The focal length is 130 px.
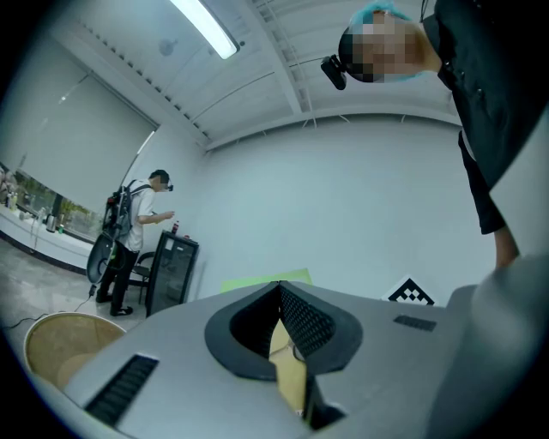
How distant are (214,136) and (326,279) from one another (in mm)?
2773

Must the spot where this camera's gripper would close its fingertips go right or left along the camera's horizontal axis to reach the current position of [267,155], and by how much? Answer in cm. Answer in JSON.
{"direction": "left", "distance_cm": 12.3}

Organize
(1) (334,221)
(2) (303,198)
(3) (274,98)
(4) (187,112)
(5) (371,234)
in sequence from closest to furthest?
(5) (371,234)
(1) (334,221)
(2) (303,198)
(3) (274,98)
(4) (187,112)

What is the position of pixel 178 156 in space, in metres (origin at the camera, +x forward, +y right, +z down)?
(1.804, -1.692, -1.076)

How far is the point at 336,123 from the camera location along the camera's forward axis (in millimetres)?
1242

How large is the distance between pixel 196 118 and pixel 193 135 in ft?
1.02

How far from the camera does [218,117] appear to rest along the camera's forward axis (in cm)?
164.4

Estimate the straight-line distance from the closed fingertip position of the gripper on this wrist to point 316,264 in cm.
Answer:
82.9

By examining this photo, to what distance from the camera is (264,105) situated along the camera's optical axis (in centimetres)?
137.2

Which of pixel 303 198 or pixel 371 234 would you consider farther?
pixel 303 198

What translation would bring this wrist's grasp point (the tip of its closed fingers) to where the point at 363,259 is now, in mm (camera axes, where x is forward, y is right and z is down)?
(616, 553, 213)

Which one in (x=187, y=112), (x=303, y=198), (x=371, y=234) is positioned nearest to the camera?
(x=371, y=234)

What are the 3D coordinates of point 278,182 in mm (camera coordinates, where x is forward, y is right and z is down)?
(1268, 19, -364)

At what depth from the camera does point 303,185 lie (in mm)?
1129

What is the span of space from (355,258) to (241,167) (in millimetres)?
1635

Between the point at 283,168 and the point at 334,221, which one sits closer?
the point at 334,221

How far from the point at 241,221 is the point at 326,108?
5.018ft

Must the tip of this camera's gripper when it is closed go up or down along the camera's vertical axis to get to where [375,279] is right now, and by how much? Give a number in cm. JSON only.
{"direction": "down", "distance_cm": 32.7}

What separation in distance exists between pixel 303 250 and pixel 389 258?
23.35 inches

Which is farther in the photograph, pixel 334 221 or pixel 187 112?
pixel 187 112

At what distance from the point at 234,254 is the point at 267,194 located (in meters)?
0.67

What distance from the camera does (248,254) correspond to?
111.2 cm

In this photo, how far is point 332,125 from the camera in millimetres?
1253

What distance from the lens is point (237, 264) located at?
1.12 m

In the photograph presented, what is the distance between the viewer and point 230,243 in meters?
1.25

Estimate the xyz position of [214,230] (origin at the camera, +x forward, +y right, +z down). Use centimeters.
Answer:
(142.2, -71.9, 13.9)

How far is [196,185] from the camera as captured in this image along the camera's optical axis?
6.838ft
